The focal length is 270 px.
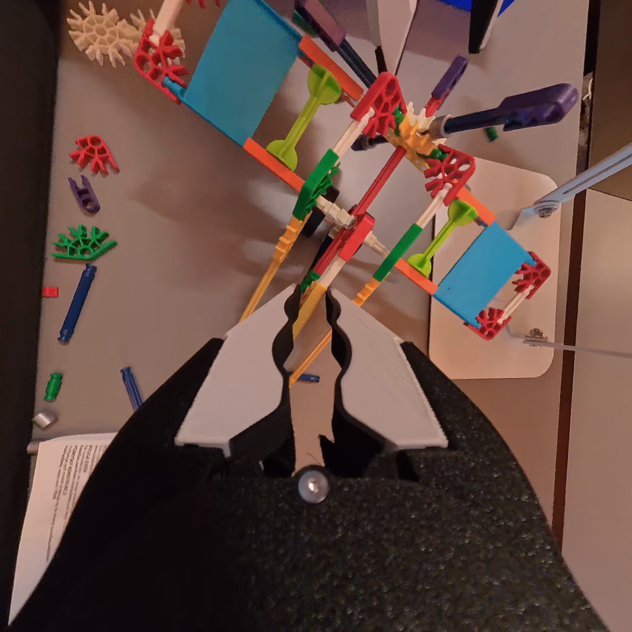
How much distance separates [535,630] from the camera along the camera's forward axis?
36mm

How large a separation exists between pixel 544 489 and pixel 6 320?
0.520 m

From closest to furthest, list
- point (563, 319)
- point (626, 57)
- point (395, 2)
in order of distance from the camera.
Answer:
point (395, 2) < point (563, 319) < point (626, 57)

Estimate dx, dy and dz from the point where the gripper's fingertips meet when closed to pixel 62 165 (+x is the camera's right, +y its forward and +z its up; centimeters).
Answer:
(-17.4, 3.0, 8.9)

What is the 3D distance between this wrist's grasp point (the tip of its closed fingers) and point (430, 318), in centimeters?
15.8

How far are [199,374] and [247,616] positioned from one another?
0.056 meters

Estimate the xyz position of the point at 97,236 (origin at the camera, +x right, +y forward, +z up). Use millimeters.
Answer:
(-151, 183, 55)

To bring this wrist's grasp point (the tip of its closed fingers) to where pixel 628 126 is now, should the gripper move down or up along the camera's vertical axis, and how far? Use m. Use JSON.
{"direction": "up", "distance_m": 0.228}

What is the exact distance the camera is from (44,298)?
181 millimetres

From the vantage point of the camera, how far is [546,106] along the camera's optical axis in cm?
8.7

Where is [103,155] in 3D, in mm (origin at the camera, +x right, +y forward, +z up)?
(-147, 183, 111)

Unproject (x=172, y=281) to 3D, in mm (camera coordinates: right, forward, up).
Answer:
(-109, 202, 26)

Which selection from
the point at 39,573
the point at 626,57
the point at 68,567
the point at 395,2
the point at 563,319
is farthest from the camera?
the point at 626,57

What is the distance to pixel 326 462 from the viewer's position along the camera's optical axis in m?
0.236

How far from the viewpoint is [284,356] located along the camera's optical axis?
0.341 feet

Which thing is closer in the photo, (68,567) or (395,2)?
(68,567)

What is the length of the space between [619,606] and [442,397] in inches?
22.87

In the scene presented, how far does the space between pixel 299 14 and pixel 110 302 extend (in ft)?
0.663

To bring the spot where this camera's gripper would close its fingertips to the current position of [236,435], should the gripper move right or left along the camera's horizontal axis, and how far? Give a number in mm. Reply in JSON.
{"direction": "left", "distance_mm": 20}

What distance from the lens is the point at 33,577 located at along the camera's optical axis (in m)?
0.164

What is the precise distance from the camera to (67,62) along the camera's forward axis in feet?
0.596

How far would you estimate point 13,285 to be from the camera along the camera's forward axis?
0.540 feet

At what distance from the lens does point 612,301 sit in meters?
0.336

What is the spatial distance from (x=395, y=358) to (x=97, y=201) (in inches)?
8.87

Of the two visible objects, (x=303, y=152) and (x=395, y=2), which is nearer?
(x=395, y=2)

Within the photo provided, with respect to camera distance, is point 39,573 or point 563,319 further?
point 563,319

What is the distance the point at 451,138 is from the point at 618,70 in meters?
0.281
